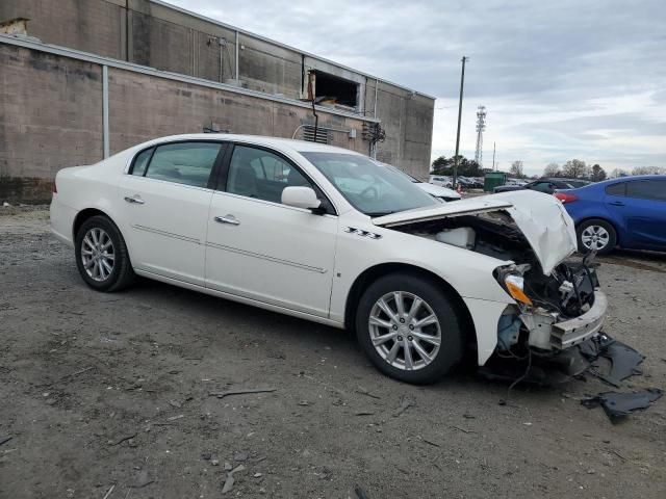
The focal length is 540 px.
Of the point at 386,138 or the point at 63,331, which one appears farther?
the point at 386,138

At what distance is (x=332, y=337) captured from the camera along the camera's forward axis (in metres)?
4.45

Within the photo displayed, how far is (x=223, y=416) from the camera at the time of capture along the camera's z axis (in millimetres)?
3053

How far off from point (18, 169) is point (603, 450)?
1277 centimetres

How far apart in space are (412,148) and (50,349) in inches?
1534

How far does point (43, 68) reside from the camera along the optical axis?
1230cm

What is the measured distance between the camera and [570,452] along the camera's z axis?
290 cm

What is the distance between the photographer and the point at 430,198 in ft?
15.9

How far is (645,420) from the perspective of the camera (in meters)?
3.31

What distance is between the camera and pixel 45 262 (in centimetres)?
629

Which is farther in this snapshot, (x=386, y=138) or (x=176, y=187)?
(x=386, y=138)

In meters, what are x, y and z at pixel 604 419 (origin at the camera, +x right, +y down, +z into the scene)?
(1.66, 1.04, 3.30)

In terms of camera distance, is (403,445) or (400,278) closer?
(403,445)

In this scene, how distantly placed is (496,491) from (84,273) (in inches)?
169

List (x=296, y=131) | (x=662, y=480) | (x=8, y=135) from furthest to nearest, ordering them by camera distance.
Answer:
1. (x=296, y=131)
2. (x=8, y=135)
3. (x=662, y=480)

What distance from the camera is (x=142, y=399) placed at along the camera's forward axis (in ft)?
10.4

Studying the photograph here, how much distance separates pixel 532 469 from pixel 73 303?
3.98 meters

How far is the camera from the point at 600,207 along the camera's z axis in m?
8.91

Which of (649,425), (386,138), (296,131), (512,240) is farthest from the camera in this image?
(386,138)

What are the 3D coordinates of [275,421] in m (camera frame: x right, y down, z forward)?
(-0.32, 0.97, 3.03)

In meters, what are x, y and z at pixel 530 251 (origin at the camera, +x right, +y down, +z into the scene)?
(1.46, 0.01, 4.00)

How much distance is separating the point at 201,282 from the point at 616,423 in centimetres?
314

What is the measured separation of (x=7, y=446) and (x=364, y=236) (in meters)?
2.34
